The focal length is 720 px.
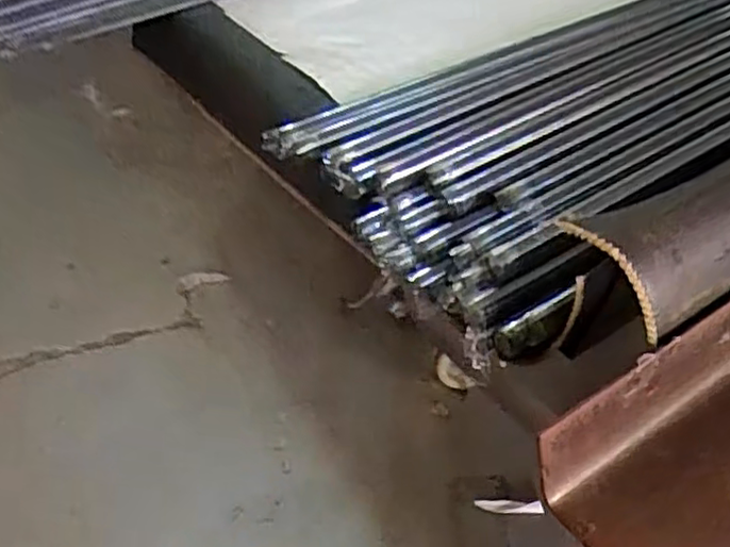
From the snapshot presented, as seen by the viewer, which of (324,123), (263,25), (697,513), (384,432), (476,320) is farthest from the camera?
(384,432)

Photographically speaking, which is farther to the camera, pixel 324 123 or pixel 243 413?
pixel 243 413

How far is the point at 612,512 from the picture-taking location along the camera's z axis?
9.54 inches

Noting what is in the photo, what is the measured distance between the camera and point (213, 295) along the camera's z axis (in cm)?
166.4

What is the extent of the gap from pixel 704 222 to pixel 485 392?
3.307ft

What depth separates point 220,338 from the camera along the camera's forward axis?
60.70 inches

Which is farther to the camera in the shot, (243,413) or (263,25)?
(243,413)

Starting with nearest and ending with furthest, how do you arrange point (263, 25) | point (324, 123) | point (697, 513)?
point (697, 513) → point (324, 123) → point (263, 25)

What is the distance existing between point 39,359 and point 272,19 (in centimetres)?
121.0

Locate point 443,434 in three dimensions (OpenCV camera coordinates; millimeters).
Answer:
(147, 304, 1314)

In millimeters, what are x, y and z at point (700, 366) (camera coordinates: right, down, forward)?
(134, 37, 268)

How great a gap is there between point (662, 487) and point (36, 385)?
153.1cm

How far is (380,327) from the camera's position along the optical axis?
1434 mm

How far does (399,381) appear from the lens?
1.379 metres

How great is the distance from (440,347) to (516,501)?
0.922ft

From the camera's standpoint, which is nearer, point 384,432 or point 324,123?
point 324,123

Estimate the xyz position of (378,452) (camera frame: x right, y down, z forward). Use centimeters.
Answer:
(2.7, 34.6, 135.7)

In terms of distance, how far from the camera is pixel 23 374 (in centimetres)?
156.8

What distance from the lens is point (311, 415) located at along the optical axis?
1439mm

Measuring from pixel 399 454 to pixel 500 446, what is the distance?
0.207 metres

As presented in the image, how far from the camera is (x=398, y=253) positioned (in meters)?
0.381

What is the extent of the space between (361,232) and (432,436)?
3.246ft

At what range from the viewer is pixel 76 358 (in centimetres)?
156.1
